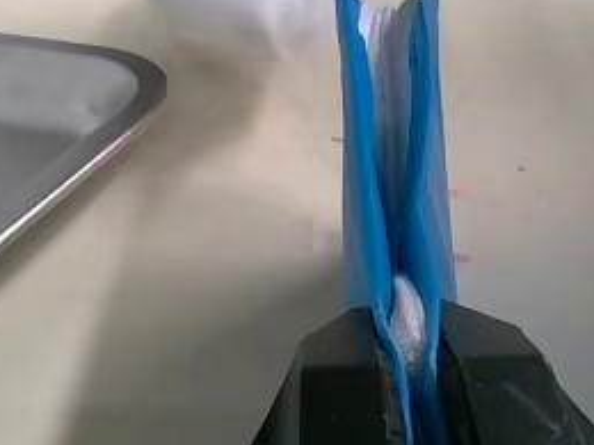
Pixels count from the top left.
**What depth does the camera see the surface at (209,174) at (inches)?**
Roughly 11.3 inches.

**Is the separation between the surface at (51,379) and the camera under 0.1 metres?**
No.

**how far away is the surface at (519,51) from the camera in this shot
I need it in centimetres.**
Roughly 37.6 centimetres.

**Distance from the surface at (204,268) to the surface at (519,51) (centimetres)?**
Roughly 19.7 centimetres.

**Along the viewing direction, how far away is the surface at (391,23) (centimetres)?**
Roughly 13.6 centimetres.

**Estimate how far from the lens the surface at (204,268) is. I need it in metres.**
Roughly 0.242 metres.

